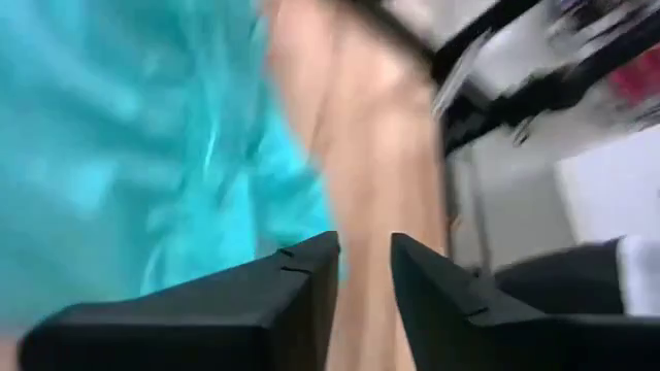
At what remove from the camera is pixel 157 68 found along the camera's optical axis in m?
0.298

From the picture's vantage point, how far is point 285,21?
442 millimetres

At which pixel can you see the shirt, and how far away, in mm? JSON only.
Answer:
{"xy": [125, 134], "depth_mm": 263}

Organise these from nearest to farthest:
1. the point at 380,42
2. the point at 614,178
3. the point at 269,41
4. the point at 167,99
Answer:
the point at 167,99
the point at 269,41
the point at 380,42
the point at 614,178

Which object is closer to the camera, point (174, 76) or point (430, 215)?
point (174, 76)

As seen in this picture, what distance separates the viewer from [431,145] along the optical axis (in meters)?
0.553

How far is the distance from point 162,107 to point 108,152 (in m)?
0.059

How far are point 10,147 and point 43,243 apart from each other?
0.069 m

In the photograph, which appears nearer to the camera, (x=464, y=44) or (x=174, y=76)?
(x=174, y=76)

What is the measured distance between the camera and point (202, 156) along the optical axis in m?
0.290

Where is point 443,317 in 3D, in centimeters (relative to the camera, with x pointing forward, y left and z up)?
(6.5, -2.2, -2.5)

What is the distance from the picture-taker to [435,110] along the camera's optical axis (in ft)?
1.990

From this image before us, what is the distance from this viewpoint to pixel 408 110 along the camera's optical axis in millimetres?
549

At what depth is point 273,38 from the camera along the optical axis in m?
0.417

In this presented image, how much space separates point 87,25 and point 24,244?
0.185 meters

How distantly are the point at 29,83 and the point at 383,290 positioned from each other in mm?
362

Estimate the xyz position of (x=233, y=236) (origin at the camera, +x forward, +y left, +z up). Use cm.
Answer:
(27.9, 8.3, -4.0)

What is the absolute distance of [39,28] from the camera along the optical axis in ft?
0.833
